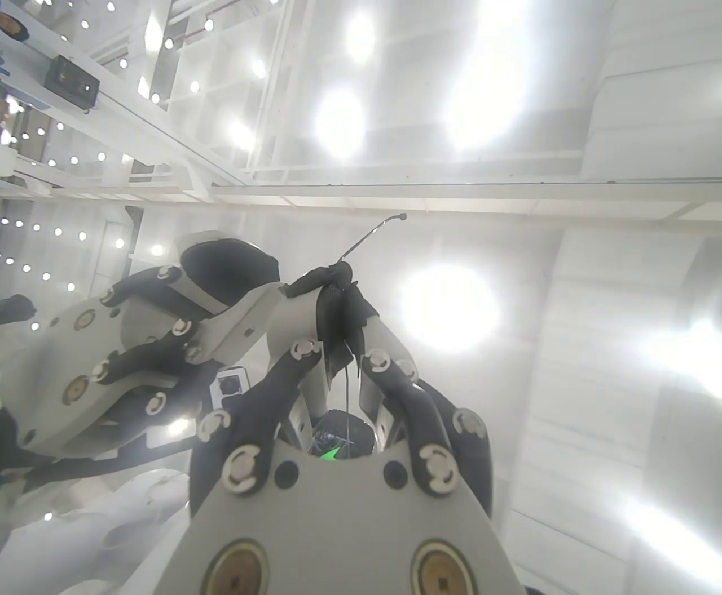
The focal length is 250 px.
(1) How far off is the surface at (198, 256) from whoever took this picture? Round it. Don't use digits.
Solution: fourteen centimetres
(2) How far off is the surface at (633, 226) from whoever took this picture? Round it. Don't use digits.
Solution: two hundred sixty-seven centimetres
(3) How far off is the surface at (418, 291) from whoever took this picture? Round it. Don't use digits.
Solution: three hundred fifty-two centimetres
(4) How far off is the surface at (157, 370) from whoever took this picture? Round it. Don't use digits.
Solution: twelve centimetres
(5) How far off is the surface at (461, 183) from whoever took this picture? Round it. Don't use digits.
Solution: three hundred nine centimetres
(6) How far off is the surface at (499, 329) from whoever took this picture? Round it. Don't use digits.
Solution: three hundred eight centimetres
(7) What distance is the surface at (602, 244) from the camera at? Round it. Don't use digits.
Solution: two hundred seventy-six centimetres
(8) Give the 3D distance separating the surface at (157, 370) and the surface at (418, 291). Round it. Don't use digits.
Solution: three hundred fifty-eight centimetres
